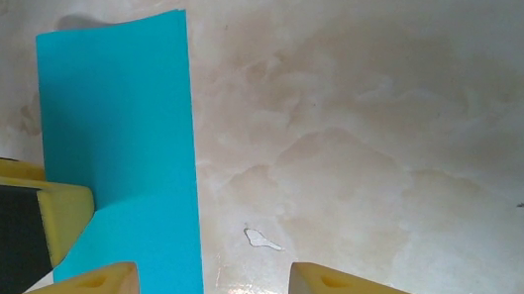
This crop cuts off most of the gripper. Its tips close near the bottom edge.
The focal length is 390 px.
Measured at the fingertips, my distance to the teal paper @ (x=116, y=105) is 0.125 m.
